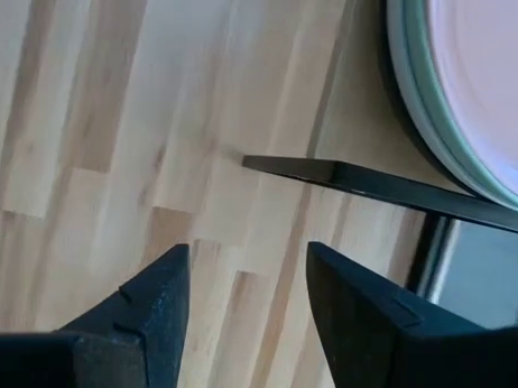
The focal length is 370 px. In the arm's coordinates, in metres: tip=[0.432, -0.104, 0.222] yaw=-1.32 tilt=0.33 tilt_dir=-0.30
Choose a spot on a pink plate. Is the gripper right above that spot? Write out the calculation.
Pink plate: pixel (512, 72)
Going straight down, the gripper lands at: (184, 197)
Offset right in the picture ≈ 0.133 m
Offset up in the picture ≈ 0.071 m
Picture right, in the arm's axes = (cos(yaw), sin(yaw)) = (cos(-1.32), sin(-1.32)) = (0.248, -0.969)
Picture up, in the arm's axes = (-sin(yaw), cos(yaw)) = (0.969, 0.248)
Move = offset right × picture right + offset up × picture up = 0.133 × (0.248, -0.969) + 0.071 × (0.969, 0.248) = (0.102, -0.111) m
New position = tip + move = (0.432, -0.104) + (0.102, -0.111) = (0.534, -0.215) m
Length of the move = √(0.102² + (-0.111)²) = 0.151 m
Lined up (within 0.02 m)? 0.151 ≥ 0.02, so no
